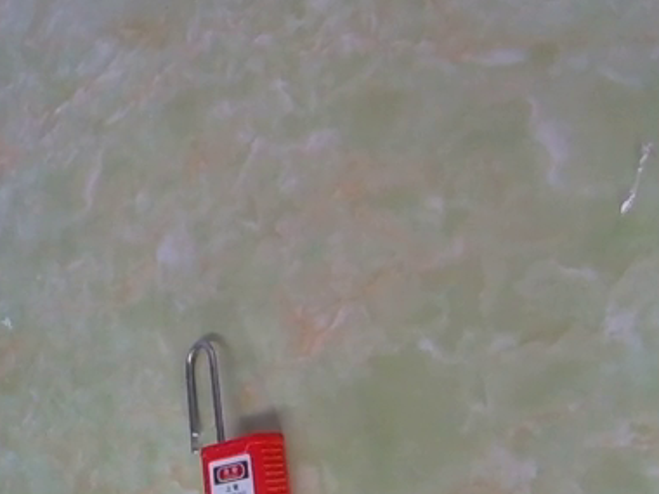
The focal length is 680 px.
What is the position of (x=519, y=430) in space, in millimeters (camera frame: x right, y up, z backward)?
(75, -72, -259)

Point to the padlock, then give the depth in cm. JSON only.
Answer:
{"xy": [247, 487], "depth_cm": 30.9}

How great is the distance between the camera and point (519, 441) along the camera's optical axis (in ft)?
0.848

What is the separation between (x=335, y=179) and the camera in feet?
1.111

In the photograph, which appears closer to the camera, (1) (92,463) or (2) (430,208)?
(2) (430,208)

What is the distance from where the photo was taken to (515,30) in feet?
0.963

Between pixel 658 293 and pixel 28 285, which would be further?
pixel 28 285

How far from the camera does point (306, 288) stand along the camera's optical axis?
337mm

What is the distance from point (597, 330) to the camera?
0.816ft

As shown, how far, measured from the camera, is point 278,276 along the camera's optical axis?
0.349m

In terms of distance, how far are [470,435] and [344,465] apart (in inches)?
2.56

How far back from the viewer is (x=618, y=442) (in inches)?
9.32

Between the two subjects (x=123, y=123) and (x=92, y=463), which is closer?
(x=92, y=463)

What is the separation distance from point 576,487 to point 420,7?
0.226 m

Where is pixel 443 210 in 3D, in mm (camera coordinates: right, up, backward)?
(50, 16, -299)

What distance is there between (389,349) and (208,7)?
25.1cm

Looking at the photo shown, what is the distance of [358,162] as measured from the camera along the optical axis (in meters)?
0.332

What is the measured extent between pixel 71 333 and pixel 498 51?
1.049ft
